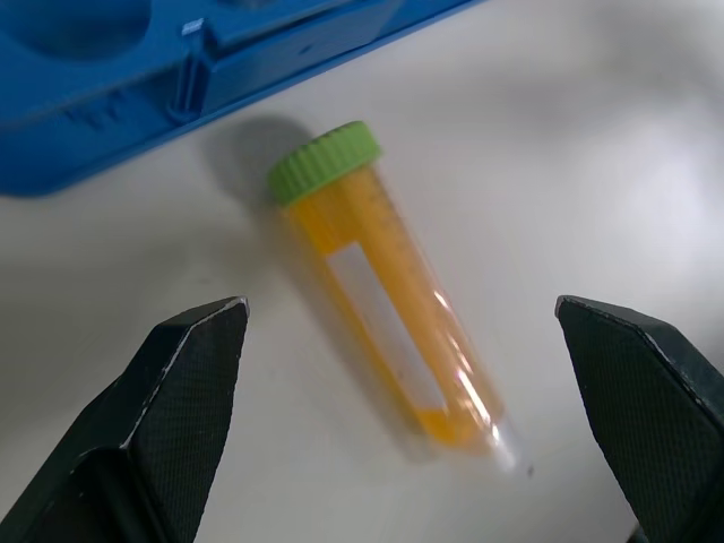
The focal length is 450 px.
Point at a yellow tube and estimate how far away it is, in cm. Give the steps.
Pixel: (390, 294)
Edge pixels: (311, 141), (456, 446)
Size in pixels = √((456 − 311)² + (446 − 141)²) = 338 px
Physical size ≈ 11.3 cm
Distance = focal length × physical size / size in pixels = 450 × 11.3 / 338 = 15.0 cm
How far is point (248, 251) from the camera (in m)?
0.142
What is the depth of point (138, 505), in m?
0.059
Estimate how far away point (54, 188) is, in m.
0.120
